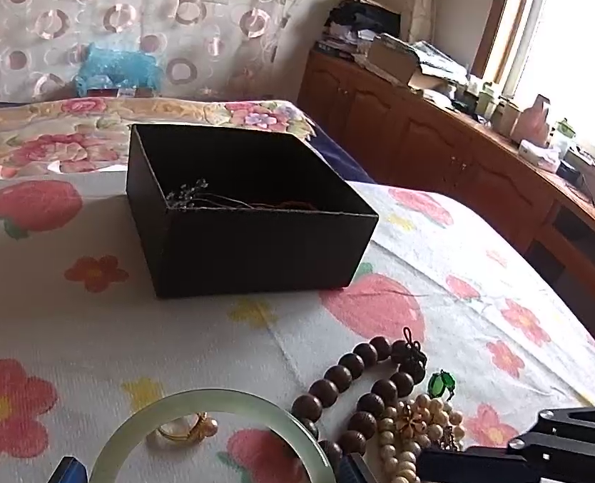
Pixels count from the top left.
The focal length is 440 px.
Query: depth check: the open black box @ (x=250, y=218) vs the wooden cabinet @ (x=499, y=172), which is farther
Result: wooden cabinet
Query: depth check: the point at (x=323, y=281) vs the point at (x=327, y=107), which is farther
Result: point at (x=327, y=107)
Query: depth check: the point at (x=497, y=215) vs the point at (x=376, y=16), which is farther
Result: point at (x=376, y=16)
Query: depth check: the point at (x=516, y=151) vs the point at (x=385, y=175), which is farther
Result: point at (x=385, y=175)
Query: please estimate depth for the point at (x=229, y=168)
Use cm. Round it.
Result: 33
